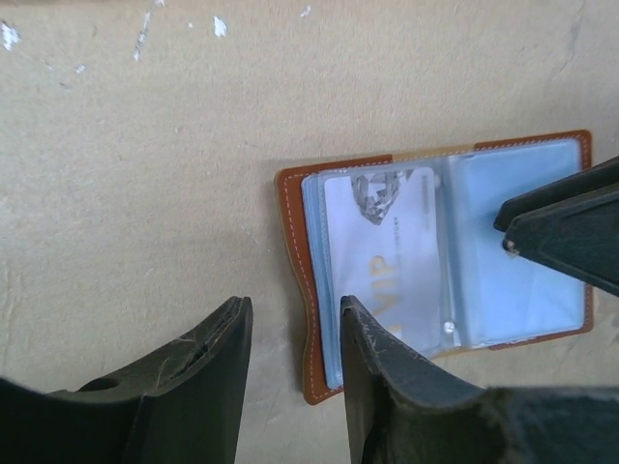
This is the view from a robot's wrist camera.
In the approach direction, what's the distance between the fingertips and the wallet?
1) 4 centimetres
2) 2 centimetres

1

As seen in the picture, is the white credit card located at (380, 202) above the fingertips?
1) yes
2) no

1

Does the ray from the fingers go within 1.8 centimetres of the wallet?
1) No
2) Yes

1

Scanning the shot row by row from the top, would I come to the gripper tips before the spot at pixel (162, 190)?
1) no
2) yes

1

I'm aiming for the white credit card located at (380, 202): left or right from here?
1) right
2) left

1

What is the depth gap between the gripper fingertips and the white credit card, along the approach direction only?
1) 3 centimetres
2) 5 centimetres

2

